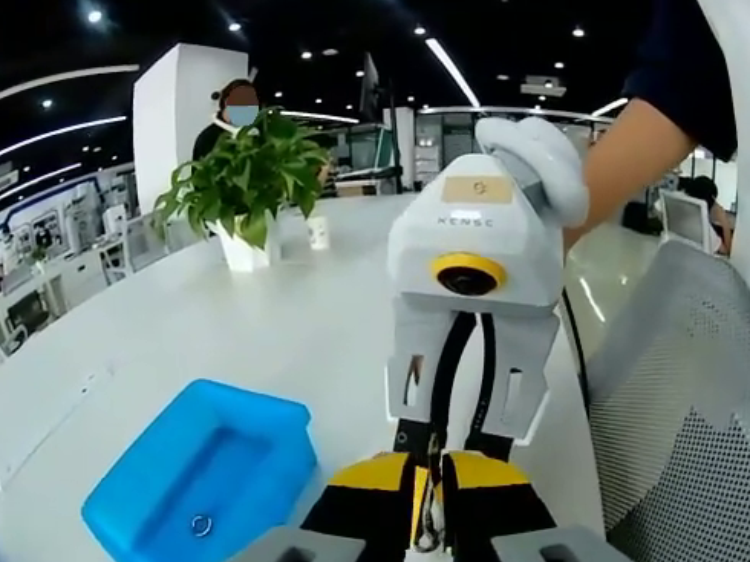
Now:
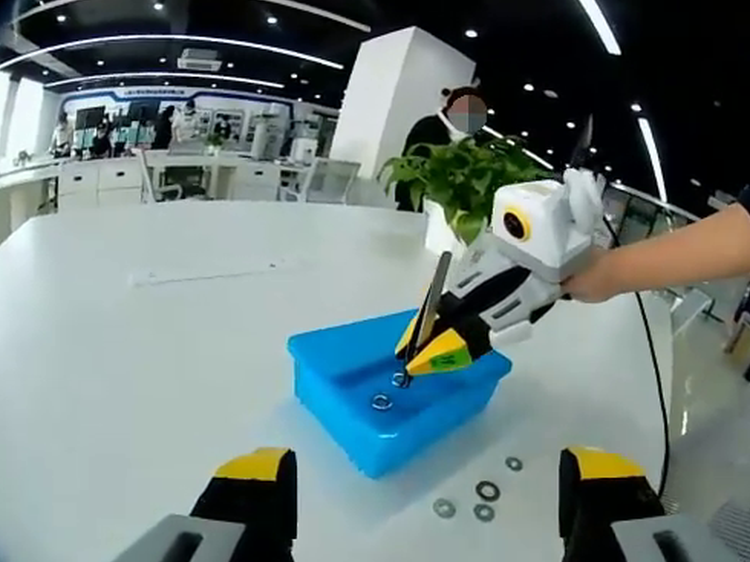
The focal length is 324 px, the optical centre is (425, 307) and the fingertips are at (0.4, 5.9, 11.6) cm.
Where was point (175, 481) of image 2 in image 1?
out of view
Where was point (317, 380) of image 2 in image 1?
[126, 542]
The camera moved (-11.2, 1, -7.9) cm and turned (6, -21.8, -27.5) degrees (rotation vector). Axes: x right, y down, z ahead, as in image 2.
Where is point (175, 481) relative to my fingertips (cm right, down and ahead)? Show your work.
In image 1: out of view, so can't triangulate
Depth by eye ~ 13.6 cm
Right of the camera ~ -15.9 cm
Down from the camera ~ 11.0 cm
Offset = (right, down, depth) - fingertips = (-15.9, 11.0, 13.6) - (0.4, 5.9, 11.6) = (-16.3, 5.1, 2.0) cm
Between the fingers? no
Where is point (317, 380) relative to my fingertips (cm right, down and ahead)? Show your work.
In image 1: (126, 542)
Lens distortion: too large to triangulate
Depth by eye ~ 20.6 cm
Right of the camera ~ -7.3 cm
Down from the camera ~ 4.9 cm
Offset = (right, down, depth) - fingertips = (-7.3, 4.9, 20.6) - (0.4, 5.9, 11.6) = (-7.7, -1.0, 9.0) cm
Between the fingers? no
